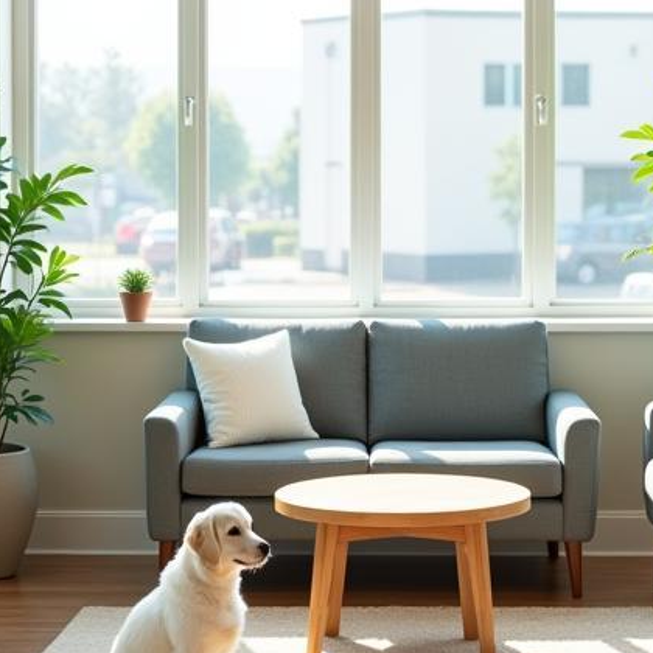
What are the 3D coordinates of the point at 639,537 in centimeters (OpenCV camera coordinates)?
(117, 78, 658)

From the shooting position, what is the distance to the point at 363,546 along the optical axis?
20.9 feet

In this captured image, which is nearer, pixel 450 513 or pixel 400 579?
pixel 450 513

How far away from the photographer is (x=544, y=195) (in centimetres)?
674

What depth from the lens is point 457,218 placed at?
22.3 feet

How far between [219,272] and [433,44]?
120cm

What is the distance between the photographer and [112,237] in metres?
6.81

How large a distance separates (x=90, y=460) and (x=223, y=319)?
749mm

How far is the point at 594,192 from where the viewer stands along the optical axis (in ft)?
22.1

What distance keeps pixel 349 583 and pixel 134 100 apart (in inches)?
80.4

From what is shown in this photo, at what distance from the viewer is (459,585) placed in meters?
5.51

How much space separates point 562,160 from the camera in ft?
22.1

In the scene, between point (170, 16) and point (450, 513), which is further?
point (170, 16)

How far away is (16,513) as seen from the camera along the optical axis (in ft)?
20.3

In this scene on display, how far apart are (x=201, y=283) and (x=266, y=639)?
1.86 metres

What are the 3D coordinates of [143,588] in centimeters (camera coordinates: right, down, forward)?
(-62, 90, 610)

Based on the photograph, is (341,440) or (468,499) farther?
(341,440)

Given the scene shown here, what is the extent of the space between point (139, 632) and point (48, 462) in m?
2.45

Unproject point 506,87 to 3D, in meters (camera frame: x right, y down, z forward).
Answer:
(0.69, -0.92, 6.75)

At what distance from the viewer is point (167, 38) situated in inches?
267

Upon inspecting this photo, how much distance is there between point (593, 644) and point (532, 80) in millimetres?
2371
